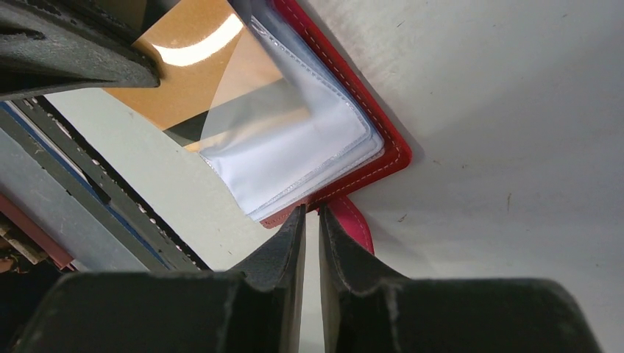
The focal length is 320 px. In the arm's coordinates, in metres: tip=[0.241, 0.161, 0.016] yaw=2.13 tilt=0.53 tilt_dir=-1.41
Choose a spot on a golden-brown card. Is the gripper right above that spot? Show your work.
Golden-brown card: pixel (183, 66)
Spot straight below the gripper: (318, 202)
Offset right in the picture ≈ -0.048 m
Offset up in the picture ≈ 0.065 m
Picture right, in the arm's axes = (cos(yaw), sin(yaw)) = (cos(2.13), sin(2.13)) = (-0.531, 0.848)
Picture up, in the arm's axes = (-sin(yaw), cos(yaw)) = (-0.848, -0.531)
Move = offset right × picture right + offset up × picture up = -0.048 × (-0.531, 0.848) + 0.065 × (-0.848, -0.531) = (-0.030, -0.075) m
Goal = tip + move = (0.241, 0.161) + (-0.030, -0.075) = (0.211, 0.086) m
Distance to move = √((-0.030)² + (-0.075)²) = 0.081 m
Lined up (within 0.02 m)? 0.081 ≥ 0.02, so no
